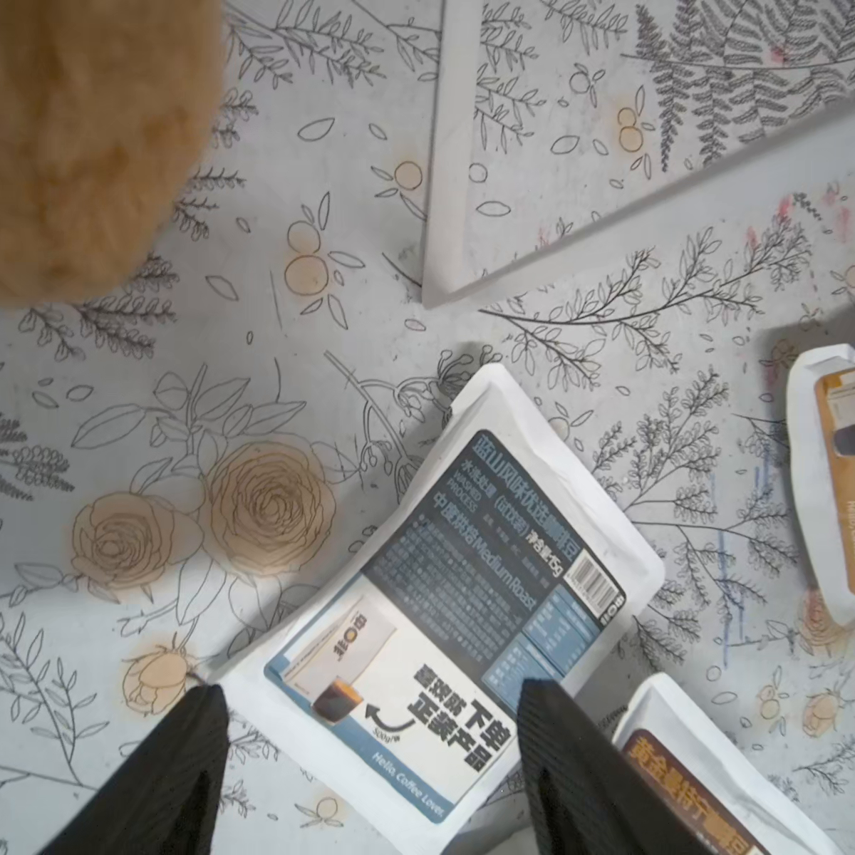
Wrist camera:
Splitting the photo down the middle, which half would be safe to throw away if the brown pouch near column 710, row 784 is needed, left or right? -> left
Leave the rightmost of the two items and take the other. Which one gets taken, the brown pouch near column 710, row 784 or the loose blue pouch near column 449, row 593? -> the loose blue pouch
